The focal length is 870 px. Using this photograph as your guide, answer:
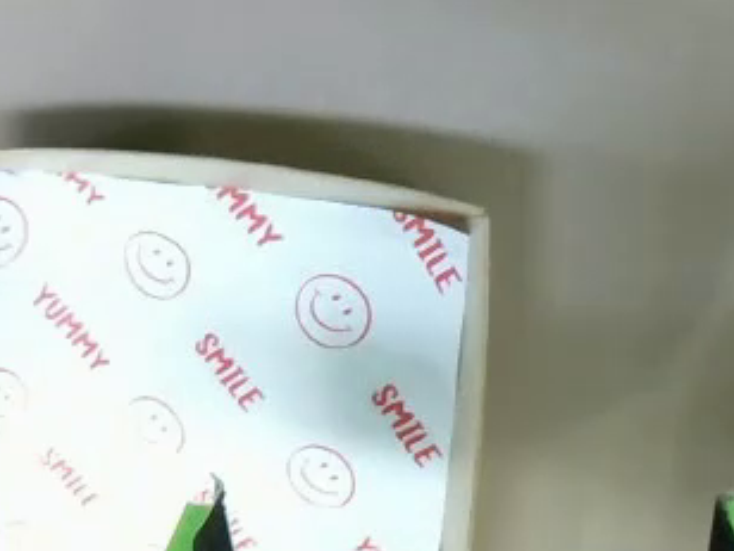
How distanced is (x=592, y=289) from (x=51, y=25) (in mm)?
137

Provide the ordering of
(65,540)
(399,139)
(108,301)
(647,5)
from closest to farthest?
(647,5) → (399,139) → (108,301) → (65,540)

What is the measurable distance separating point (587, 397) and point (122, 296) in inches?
4.34

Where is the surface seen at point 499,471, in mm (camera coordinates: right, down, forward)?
(30, 45, 193)

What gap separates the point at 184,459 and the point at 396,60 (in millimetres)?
110

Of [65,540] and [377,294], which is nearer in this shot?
[377,294]

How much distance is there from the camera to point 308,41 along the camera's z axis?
0.578 ft

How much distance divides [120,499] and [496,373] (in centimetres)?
10.7

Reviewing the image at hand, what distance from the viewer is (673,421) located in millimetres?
180

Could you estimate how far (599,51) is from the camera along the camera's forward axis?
0.531ft

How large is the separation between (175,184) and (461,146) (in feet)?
0.206

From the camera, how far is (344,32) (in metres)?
0.174

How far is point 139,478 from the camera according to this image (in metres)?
0.216

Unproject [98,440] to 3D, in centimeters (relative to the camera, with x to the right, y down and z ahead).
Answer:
(-7.1, 4.2, 21.6)

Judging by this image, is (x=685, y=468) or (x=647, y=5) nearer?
(x=647, y=5)

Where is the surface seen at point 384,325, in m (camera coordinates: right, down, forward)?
(0.004, 0.011, 0.185)

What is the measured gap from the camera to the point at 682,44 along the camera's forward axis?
0.157 meters

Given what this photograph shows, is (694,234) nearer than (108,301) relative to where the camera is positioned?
Yes

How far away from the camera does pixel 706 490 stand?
0.182 metres

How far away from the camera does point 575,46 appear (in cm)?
16.3

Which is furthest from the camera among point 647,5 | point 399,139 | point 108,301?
point 108,301

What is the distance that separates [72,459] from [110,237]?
6.5 cm

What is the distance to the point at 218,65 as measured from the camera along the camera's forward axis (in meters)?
0.182
